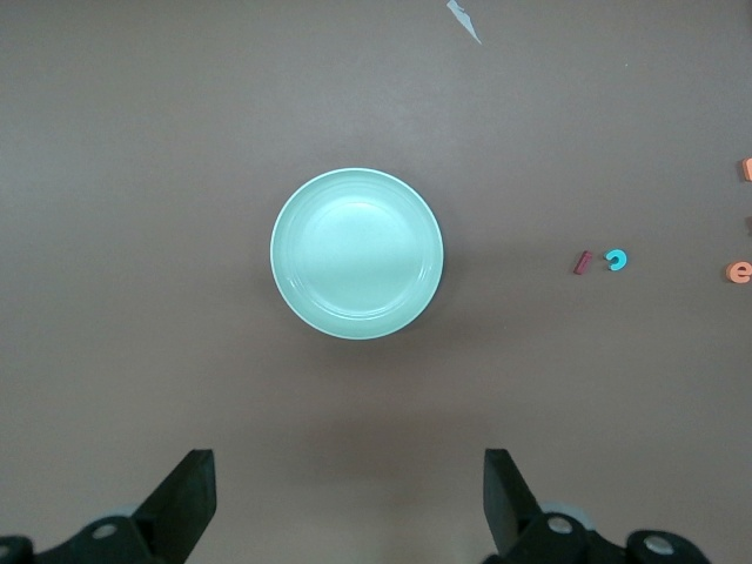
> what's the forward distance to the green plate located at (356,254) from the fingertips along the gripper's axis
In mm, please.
383 millimetres
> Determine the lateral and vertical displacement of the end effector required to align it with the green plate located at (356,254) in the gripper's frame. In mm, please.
Left 18 millimetres, up 68 millimetres
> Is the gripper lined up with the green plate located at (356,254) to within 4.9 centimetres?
No
